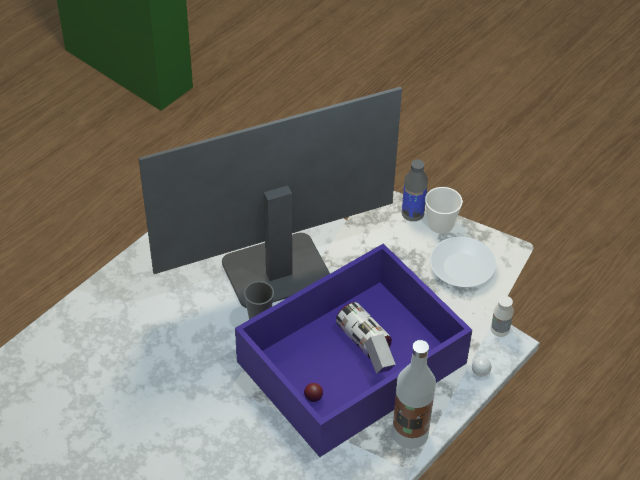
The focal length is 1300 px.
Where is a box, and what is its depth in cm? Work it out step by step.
Position in the image: (380, 353)
Endpoints: (373, 336), (386, 370)
Size in the image = √((386 − 373)² + (370 − 336)²) = 36 px
Actual size ≈ 7.6 cm
Distance = focal length × actual size / size in the image = 1300 × 7.6 / 36 = 274.4 cm
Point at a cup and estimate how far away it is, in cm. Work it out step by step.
Position in the image: (442, 209)
Endpoints: (443, 187), (443, 233)
Size in the image = 233 − 187 = 46 px
Actual size ≈ 10.9 cm
Distance = focal length × actual size / size in the image = 1300 × 10.9 / 46 = 308.0 cm
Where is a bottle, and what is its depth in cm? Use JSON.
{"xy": [414, 192], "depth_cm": 301.7}
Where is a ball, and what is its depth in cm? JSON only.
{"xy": [481, 366], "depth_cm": 276.8}
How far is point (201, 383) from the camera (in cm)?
277.6
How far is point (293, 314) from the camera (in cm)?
281.6
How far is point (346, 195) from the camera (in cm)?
288.2
